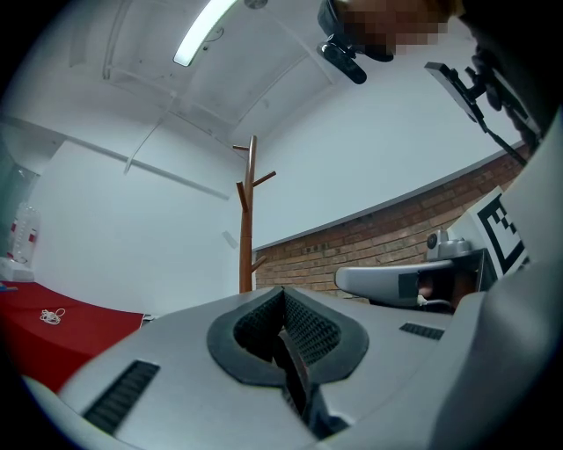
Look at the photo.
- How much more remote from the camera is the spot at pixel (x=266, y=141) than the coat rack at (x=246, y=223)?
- roughly 1.4 m
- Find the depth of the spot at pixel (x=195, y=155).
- roughly 1.4 m
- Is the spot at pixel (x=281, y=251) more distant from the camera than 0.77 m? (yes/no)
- yes
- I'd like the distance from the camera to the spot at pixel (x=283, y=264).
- roughly 1.2 m
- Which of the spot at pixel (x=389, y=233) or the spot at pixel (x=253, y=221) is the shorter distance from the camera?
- the spot at pixel (x=389, y=233)
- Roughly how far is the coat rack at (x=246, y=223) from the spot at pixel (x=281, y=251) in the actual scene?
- roughly 0.9 m
